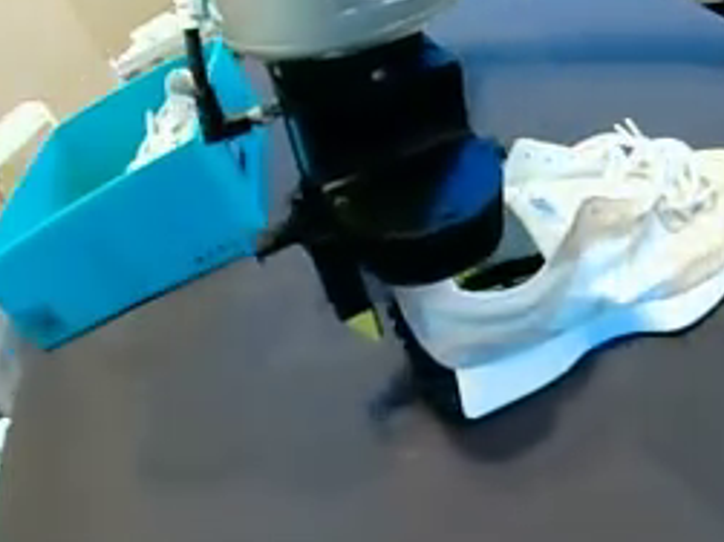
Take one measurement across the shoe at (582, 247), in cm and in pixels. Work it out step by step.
Actual size ~ 13.2 cm
Opposite edges: (537, 144), (620, 335)
Size in the image = sqrt((620 - 537)**2 + (335 - 144)**2) = 208 px
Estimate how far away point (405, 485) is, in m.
0.378
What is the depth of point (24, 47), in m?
2.016
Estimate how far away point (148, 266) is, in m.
0.583
